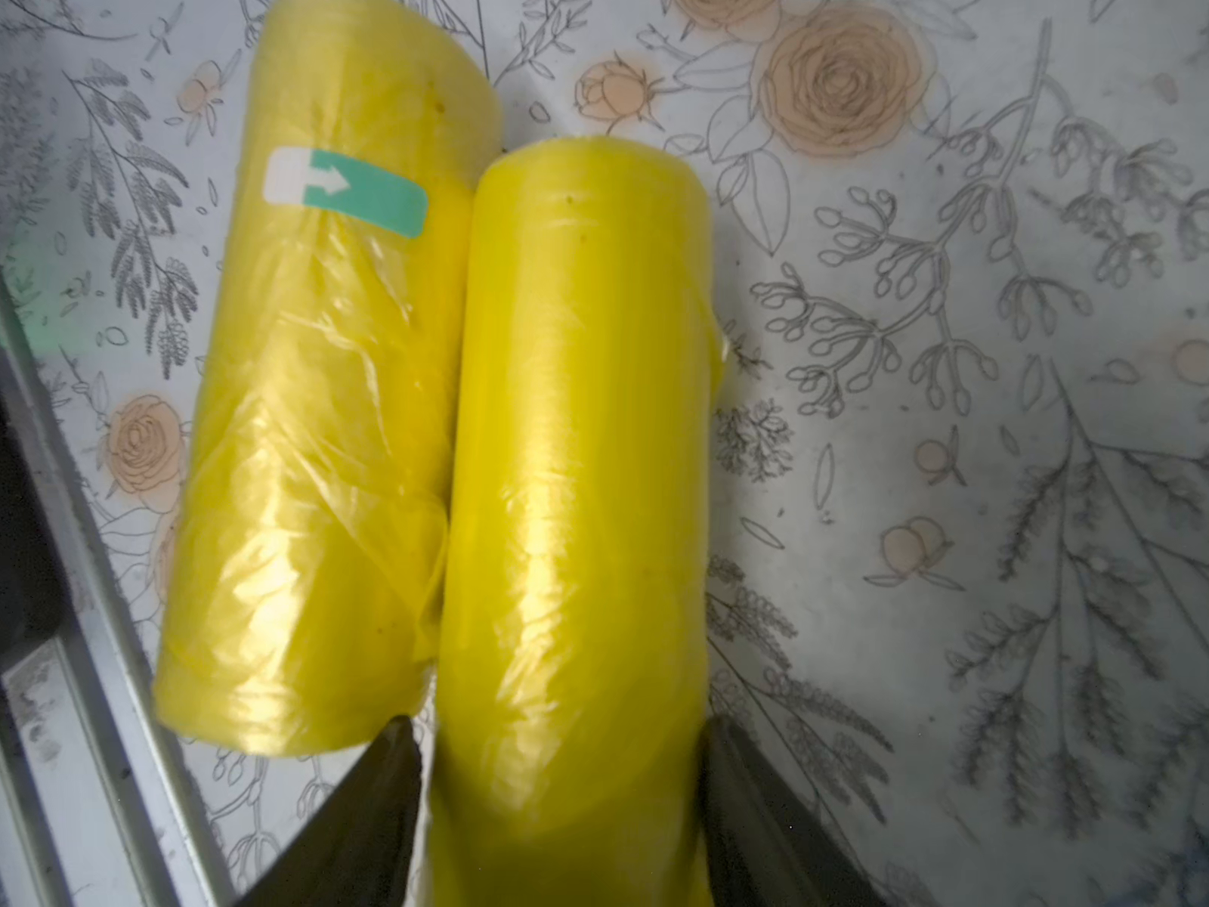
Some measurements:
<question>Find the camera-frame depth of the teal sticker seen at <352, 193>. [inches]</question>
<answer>approximately 3.6 inches</answer>
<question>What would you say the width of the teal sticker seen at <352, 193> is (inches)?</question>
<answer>approximately 0.4 inches</answer>
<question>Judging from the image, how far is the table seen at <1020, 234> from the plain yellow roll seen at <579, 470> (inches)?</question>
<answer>approximately 4.6 inches</answer>
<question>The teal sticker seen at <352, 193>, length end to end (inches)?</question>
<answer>approximately 1.1 inches</answer>
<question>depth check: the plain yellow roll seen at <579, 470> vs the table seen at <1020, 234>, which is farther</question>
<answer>the table</answer>
